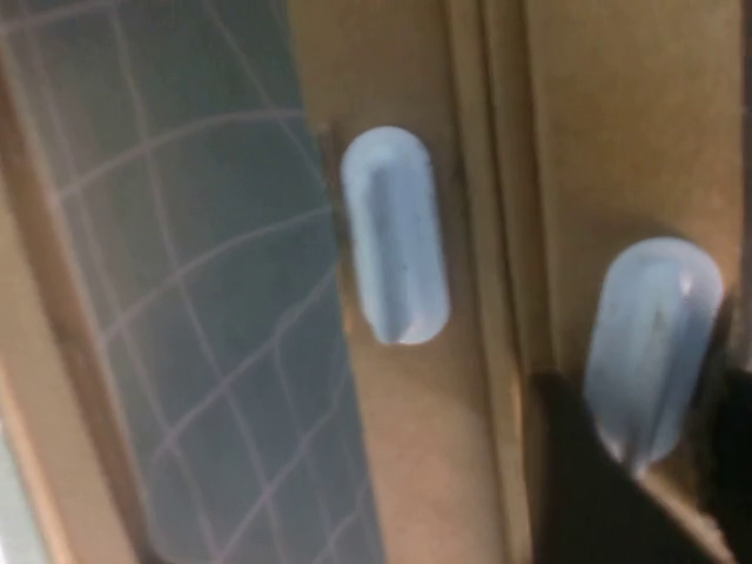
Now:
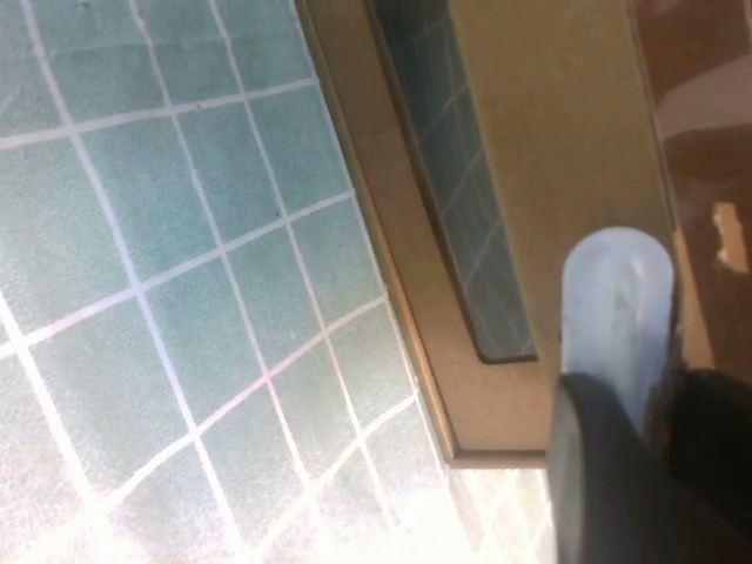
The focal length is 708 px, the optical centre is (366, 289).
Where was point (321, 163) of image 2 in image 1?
out of view
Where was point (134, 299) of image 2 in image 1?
out of view
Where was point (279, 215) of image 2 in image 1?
out of view
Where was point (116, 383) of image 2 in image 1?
out of view
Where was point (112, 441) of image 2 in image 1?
out of view
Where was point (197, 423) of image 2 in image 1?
out of view
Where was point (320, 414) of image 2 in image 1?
out of view
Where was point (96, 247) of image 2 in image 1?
out of view
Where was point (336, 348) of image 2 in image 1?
out of view
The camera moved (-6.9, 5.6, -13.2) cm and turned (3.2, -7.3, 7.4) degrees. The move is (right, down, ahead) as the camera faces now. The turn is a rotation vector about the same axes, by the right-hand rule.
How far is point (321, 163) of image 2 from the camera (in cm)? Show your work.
Match in image 1: out of view, so can't triangulate
Depth ≈ 30.4 cm
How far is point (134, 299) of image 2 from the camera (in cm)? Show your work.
Match in image 1: out of view, so can't triangulate
Depth ≈ 21.4 cm
